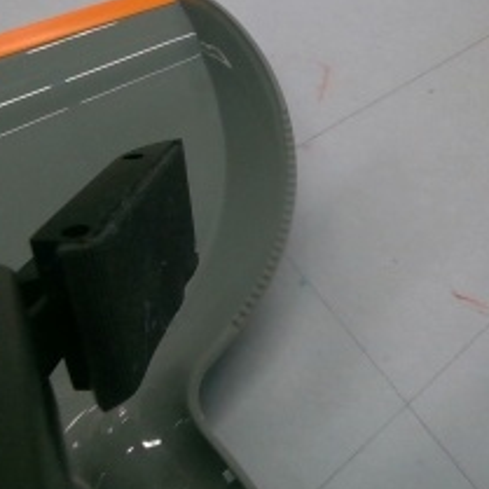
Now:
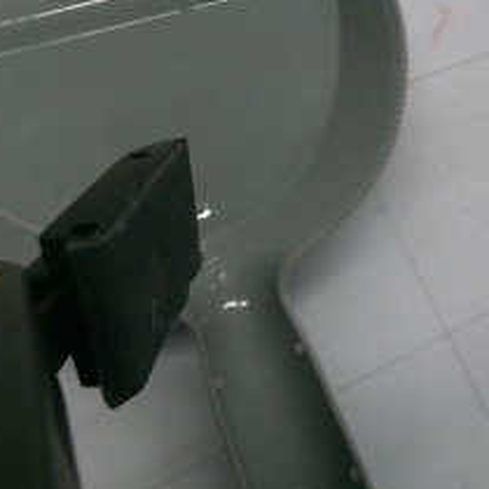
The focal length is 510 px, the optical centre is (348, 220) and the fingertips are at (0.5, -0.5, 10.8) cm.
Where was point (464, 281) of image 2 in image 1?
[411, 340]
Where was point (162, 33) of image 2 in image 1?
[53, 133]
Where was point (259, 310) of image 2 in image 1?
[172, 441]
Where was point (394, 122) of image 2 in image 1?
[289, 186]
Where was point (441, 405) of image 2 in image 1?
out of view
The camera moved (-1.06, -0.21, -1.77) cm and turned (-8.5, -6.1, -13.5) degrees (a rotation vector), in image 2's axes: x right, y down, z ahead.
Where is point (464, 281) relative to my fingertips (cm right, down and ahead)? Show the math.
Same point in image 1: (411, 340)
Lens distortion: small
With the camera's turn undone = (411, 340) rotated by (8.5, 6.1, 13.5) degrees = (443, 282)
Parallax in x = 443 − 464 = -21 px
Pixels from centre = 443 − 348 = 95 px
Depth = (focal length × move right − pixels from centre × move ahead) / parallax = (510 × (-1.06) − 95 × (-1.77)) / (-21) = (-540.6 − (-168.15)) / (-21) = -372.45 / (-21) = 17.7 cm
Right of the camera = (x − centre x) × depth / focal length = (464 − 348) × 17.7 / 510 = 4.0 cm
Down from the camera = (y − centre y) × depth / focal length = (281 − 220) × 17.7 / 510 = 2.1 cm
Offset = (right, down, depth) − fingertips = (4.0, 2.1, 17.7) − (0.5, -0.5, 10.8) = (3.5, 2.6, 6.9) cm
If I closed now, would that point be between the fingertips? no
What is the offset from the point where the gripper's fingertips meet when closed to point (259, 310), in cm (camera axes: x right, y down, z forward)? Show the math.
Same point in image 1: (172, 441)
Lens distortion: small
With the camera's turn undone = (172, 441) rotated by (8.5, 6.1, 13.5) degrees = (203, 314)
Parallax in x = 203 − 259 = -56 px
Pixels from centre = 203 − 348 = -145 px
Depth = (focal length × move right − pixels from centre × move ahead) / parallax = (510 × (-1.06) − (-145) × (-1.77)) / (-56) = (-540.6 − 256.65) / (-56) = -797.25 / (-56) = 14.2 cm
Right of the camera = (x − centre x) × depth / focal length = (259 − 348) × 14.2 / 510 = -2.5 cm
Down from the camera = (y − centre y) × depth / focal length = (310 − 220) × 14.2 / 510 = 2.5 cm
Offset = (right, down, depth) − fingertips = (-2.5, 2.5, 14.2) − (0.5, -0.5, 10.8) = (-3.0, 3.0, 3.4) cm
If I closed now, would that point be between the fingertips? no
